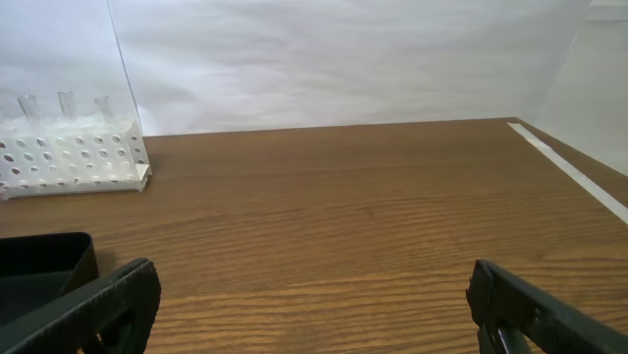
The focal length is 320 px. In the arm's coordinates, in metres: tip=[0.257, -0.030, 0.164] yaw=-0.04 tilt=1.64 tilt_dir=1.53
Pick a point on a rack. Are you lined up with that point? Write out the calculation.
Rack: at (74, 158)
Spot straight below the gripper: below the image
Error right in the image ≈ -0.328 m
Error up in the image ≈ 0.278 m
Image right, in the arm's axes = (cos(yaw), sin(yaw)) = (cos(-0.04), sin(-0.04)) = (0.999, -0.040)
Image up, in the arm's axes = (-sin(yaw), cos(yaw)) = (0.040, 0.999)
Move = error right × image right + error up × image up = -0.328 × (0.999, -0.040) + 0.278 × (0.040, 0.999) = (-0.317, 0.291) m
Goal = tip + move = (0.257, -0.030) + (-0.317, 0.291) = (-0.060, 0.261) m
Length of the move = √((-0.317)² + 0.291²) = 0.430 m
Lined up (within 0.02 m)? 0.430 ≥ 0.02, so no
